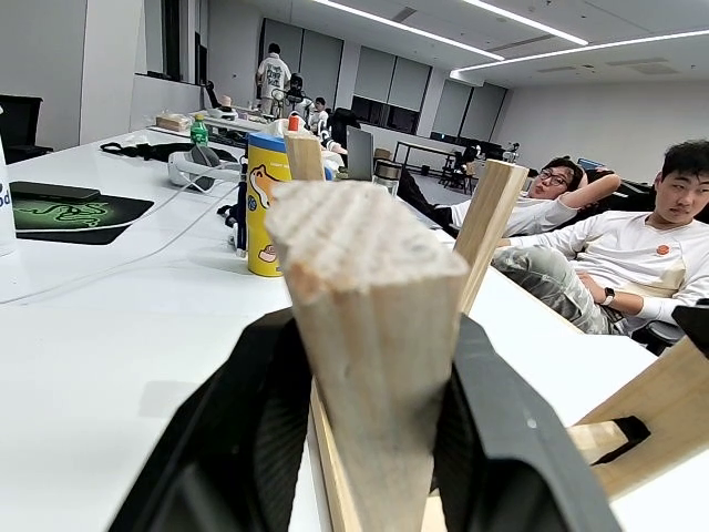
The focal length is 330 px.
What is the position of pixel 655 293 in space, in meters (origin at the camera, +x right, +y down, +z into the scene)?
(0.941, 0.007, 1.078)

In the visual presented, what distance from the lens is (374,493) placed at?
0.088m

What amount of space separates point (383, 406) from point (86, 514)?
0.821ft

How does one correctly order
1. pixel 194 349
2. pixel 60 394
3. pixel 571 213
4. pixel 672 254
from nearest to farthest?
1. pixel 60 394
2. pixel 194 349
3. pixel 672 254
4. pixel 571 213

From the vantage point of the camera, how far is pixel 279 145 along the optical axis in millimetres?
456

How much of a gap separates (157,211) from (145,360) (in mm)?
500

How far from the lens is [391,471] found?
3.24 inches

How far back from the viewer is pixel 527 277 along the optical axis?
98.4 cm

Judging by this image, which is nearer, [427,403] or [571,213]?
[427,403]

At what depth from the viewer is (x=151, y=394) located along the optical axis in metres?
0.297

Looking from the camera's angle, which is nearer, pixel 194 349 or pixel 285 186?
pixel 285 186

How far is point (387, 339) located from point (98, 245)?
2.067 feet

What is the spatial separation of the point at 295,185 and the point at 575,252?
1483 mm

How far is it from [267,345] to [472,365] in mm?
41

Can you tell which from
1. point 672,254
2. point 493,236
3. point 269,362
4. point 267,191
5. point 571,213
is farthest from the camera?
point 571,213

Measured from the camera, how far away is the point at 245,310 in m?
0.442

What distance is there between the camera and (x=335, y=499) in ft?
0.761

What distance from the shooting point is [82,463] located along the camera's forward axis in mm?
232

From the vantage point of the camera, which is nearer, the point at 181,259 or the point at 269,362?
the point at 269,362

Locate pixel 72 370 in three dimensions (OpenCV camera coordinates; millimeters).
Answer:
(-260, 72, 301)

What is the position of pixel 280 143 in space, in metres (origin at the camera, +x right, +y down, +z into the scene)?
(-0.110, -0.200, 0.456)

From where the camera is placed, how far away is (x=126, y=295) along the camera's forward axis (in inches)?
16.63

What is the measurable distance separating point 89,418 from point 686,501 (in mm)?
524
